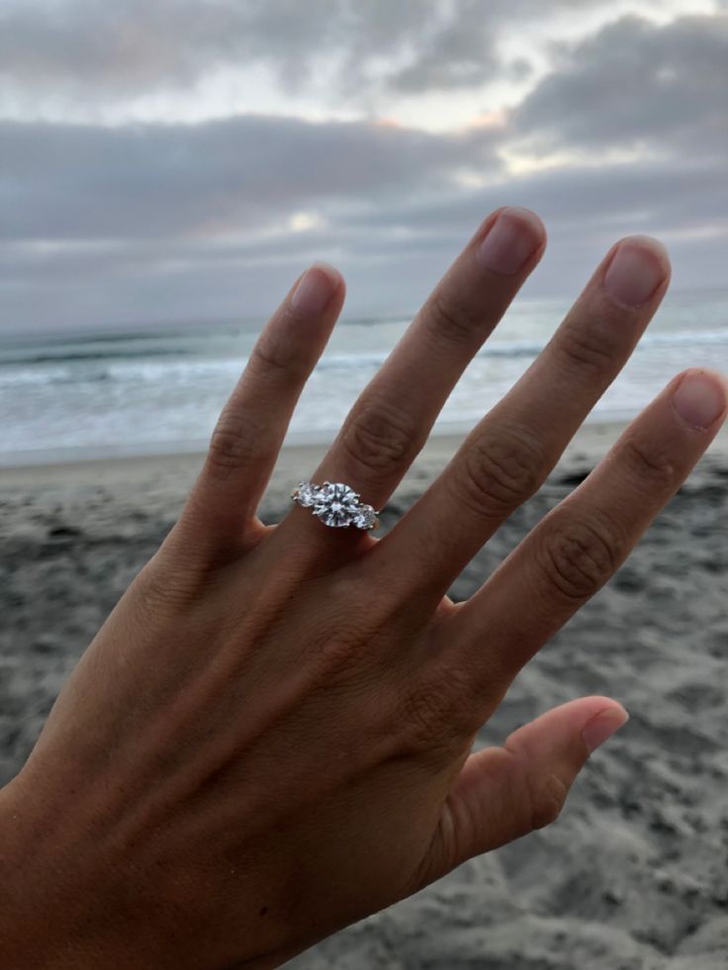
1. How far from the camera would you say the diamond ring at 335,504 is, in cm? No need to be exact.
24 cm
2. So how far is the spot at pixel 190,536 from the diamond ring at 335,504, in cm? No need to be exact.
3 cm
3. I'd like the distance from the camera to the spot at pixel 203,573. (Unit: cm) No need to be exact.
25 cm
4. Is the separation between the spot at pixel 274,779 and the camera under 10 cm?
no
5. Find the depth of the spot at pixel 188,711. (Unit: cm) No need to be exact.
24 cm
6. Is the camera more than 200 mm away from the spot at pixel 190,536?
yes
